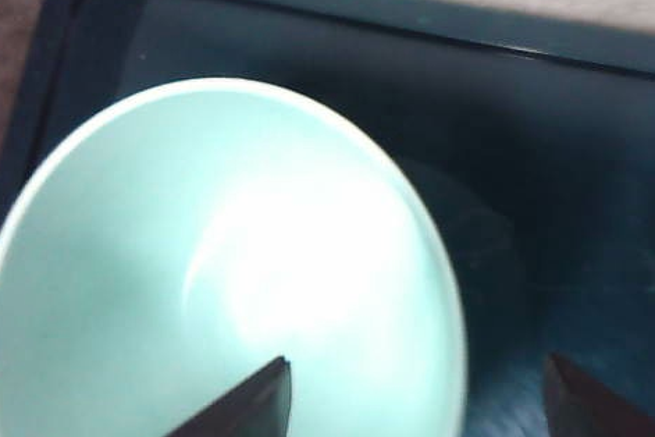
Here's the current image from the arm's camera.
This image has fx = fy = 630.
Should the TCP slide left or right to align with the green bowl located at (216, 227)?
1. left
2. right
1. left
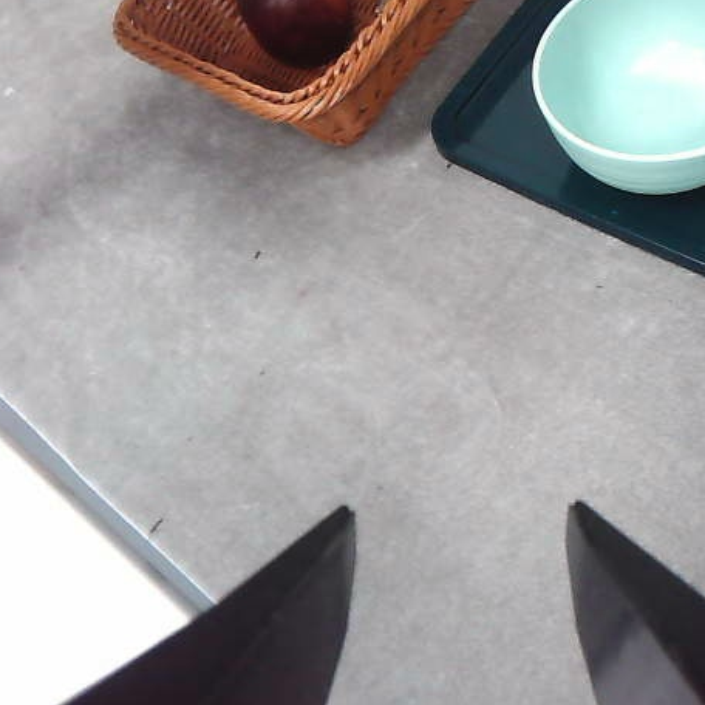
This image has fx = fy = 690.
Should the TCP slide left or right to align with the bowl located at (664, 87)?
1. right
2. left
1. right
